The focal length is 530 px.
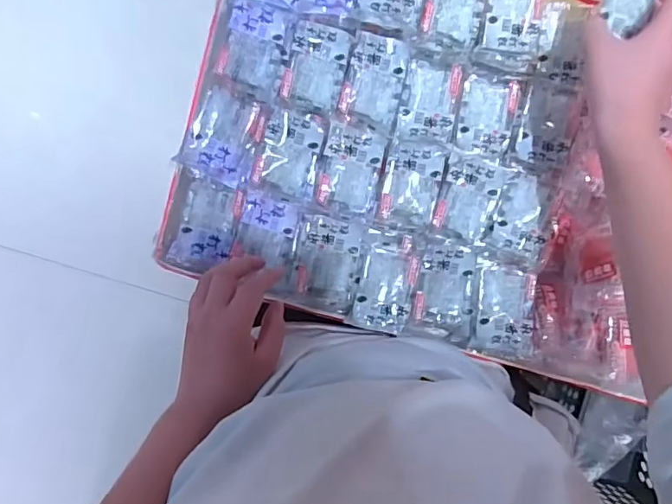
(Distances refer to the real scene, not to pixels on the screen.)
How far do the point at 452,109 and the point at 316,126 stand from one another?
0.496 feet

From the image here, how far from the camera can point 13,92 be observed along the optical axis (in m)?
1.673

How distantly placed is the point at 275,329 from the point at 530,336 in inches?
11.01

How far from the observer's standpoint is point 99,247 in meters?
1.953

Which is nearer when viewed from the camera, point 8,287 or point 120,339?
point 8,287

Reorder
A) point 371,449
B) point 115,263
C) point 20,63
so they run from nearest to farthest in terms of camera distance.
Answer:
point 371,449, point 20,63, point 115,263

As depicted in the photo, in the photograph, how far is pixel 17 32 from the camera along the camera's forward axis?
162.8 centimetres

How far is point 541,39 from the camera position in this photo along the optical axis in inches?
21.92

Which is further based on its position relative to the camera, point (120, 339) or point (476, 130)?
point (120, 339)

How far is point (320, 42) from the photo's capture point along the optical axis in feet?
1.878

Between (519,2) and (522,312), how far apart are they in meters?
0.327

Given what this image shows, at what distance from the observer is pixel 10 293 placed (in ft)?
5.954

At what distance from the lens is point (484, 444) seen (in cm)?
33.8

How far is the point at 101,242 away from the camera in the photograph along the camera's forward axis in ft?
6.418

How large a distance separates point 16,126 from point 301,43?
4.844ft

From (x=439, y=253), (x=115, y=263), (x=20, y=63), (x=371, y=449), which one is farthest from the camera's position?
(x=115, y=263)

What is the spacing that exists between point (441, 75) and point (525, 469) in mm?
413

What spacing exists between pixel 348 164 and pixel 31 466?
6.357 ft

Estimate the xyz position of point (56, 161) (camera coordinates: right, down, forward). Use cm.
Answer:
(-91.2, -29.7, 180.0)

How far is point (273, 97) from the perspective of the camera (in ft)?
1.943

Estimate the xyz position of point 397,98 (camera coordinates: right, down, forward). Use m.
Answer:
(0.068, -0.168, 0.577)

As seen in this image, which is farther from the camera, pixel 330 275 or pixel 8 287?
pixel 8 287

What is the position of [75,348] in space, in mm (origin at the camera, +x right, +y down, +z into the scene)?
(-954, 358, 1998)
